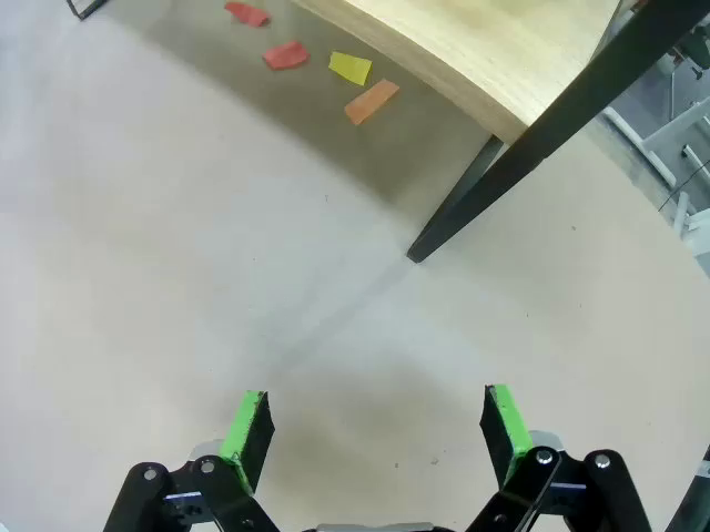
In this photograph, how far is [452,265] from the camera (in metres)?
0.272

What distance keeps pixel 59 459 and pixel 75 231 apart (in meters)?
0.173

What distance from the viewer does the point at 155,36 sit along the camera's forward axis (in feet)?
0.923

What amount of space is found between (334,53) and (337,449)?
0.972ft

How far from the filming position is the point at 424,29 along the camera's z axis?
0.115 m

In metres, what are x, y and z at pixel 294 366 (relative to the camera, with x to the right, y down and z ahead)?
(-0.037, 0.059, 0.250)

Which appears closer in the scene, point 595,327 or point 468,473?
point 468,473

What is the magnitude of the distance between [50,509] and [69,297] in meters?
0.173

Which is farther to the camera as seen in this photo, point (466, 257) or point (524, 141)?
point (466, 257)

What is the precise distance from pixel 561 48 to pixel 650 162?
1.792 m

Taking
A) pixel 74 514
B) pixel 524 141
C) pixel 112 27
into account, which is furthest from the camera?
pixel 112 27

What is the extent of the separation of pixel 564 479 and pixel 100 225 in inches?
11.94

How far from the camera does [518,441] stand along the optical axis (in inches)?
3.88

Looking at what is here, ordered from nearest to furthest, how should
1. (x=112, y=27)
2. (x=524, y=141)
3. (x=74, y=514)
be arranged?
(x=524, y=141), (x=74, y=514), (x=112, y=27)

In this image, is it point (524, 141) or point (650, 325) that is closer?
point (524, 141)

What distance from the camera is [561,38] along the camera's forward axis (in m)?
0.124

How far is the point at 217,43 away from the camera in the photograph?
0.286 meters

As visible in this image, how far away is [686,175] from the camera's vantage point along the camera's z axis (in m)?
1.384

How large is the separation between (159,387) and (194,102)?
0.694 ft

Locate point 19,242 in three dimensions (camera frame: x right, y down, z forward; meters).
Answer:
(-0.266, -0.026, 0.239)

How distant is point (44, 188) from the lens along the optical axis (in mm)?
248

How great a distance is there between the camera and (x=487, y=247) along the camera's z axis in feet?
0.911

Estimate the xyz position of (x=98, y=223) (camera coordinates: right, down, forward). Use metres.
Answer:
(-0.186, -0.038, 0.250)
